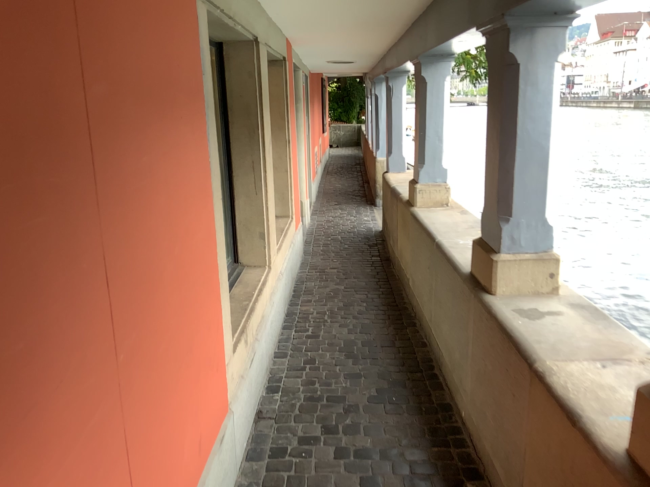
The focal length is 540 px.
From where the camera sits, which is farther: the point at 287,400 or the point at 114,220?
the point at 287,400

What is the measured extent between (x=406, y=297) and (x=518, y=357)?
7.93ft

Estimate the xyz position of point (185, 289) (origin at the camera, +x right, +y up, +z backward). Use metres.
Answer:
(-0.41, -0.14, -1.65)

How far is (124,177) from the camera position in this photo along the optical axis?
1191mm

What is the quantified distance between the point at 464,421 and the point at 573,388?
1091mm

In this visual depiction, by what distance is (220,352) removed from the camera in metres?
2.07

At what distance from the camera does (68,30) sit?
0.94 m

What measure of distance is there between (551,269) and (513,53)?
911mm

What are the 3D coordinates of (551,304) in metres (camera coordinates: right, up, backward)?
(0.92, -0.24, -2.15)

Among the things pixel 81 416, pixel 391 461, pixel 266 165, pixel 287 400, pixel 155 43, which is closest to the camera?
pixel 81 416

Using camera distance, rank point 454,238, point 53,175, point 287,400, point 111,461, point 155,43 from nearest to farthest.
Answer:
point 53,175 → point 111,461 → point 155,43 → point 287,400 → point 454,238

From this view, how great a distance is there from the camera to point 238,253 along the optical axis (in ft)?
9.90

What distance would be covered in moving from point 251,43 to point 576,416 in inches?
102

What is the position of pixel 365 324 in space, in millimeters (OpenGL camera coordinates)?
(322, -566, -3768)

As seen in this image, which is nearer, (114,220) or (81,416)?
(81,416)

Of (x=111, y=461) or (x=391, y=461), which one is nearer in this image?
(x=111, y=461)

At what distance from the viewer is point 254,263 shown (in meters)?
3.30

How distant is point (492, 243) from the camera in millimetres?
2363

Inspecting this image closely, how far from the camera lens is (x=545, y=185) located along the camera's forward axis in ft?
7.19

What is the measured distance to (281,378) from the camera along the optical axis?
3035 millimetres

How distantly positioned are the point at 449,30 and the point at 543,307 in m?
1.60

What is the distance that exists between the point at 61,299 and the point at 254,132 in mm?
2501

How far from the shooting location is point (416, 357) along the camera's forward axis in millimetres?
3260
